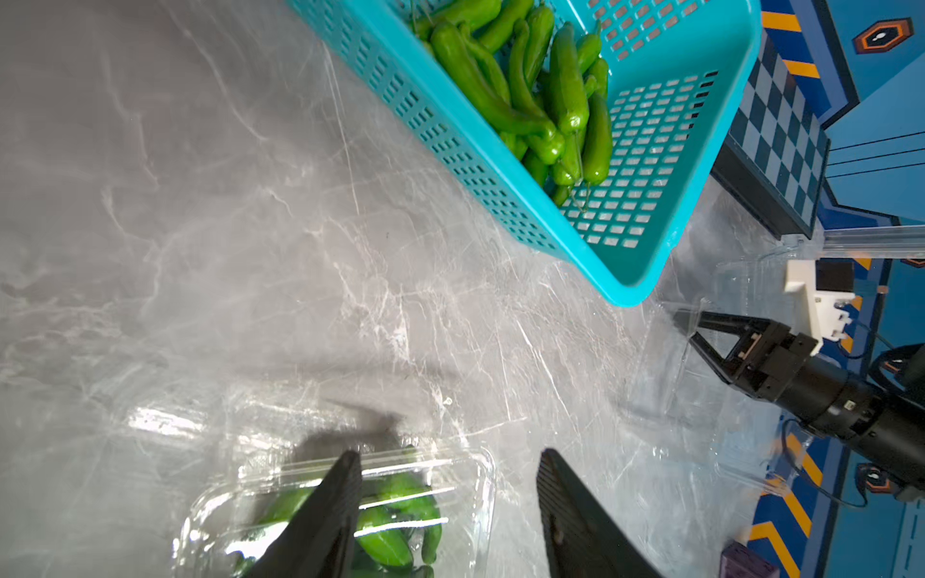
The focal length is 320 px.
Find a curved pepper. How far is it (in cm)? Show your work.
Pixel: (512, 121)
Edge pixels: (432, 34), (532, 134)
Size in pixels = sqrt((532 - 432)**2 + (134 - 34)**2) = 141 px
Physical size ~ 8.8 cm
Distance from the camera = focal length * physical size / size in pixels = 320 * 8.8 / 141 = 20.0 cm
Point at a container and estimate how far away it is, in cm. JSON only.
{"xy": [223, 536], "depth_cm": 20.0}
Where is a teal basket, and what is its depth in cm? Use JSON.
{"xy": [679, 53], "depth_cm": 28.1}
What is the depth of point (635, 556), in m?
0.059
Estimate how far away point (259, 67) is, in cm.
19.1
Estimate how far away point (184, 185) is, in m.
0.179
